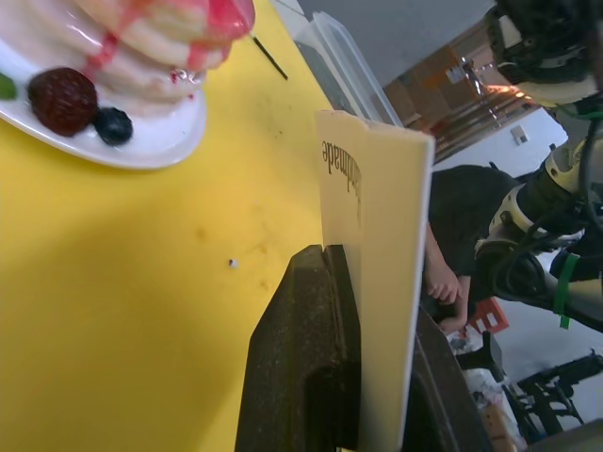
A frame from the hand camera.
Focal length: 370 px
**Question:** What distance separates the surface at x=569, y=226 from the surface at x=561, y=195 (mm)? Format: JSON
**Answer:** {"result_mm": 33}

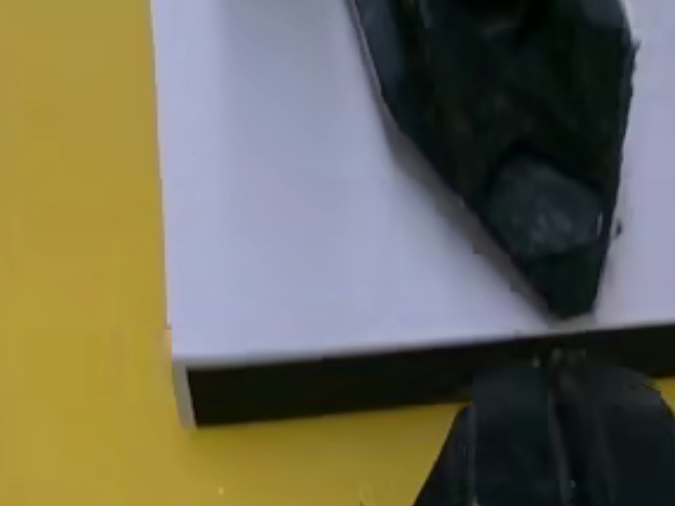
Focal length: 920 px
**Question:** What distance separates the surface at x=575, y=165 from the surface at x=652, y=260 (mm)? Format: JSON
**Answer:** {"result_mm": 16}

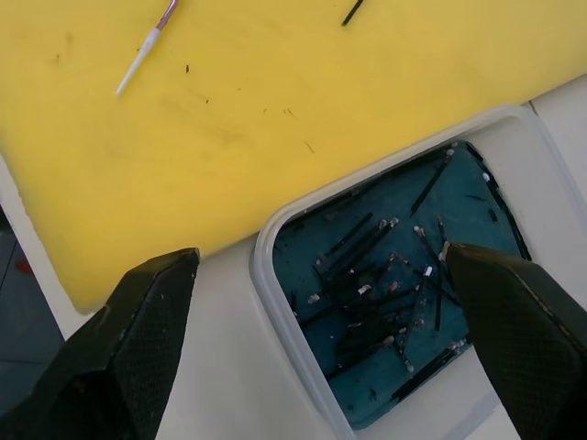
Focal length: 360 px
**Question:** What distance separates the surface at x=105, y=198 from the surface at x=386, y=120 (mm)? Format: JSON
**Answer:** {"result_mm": 176}

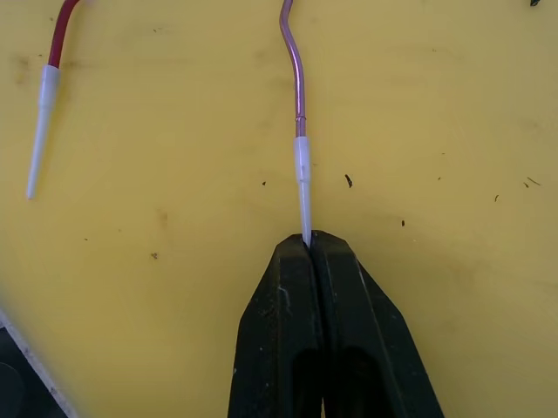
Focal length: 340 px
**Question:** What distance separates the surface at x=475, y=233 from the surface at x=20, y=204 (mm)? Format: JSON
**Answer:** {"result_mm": 149}

